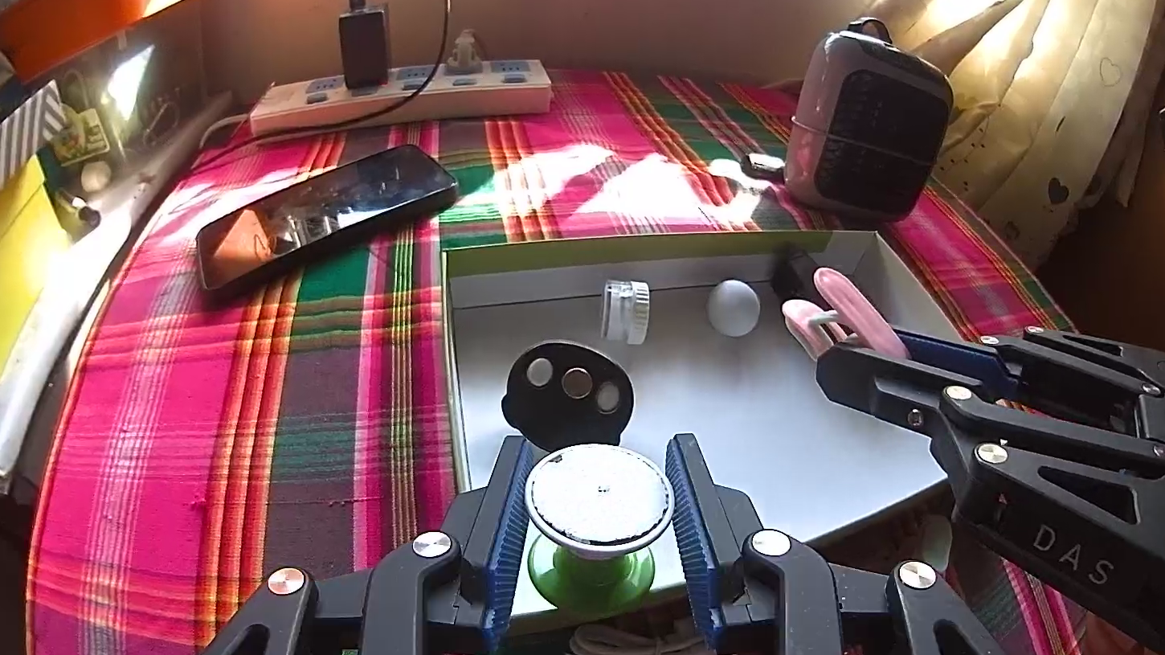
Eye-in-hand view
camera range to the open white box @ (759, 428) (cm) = 19.9
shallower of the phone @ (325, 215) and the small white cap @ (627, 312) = small white cap
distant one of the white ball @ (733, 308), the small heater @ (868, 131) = small heater
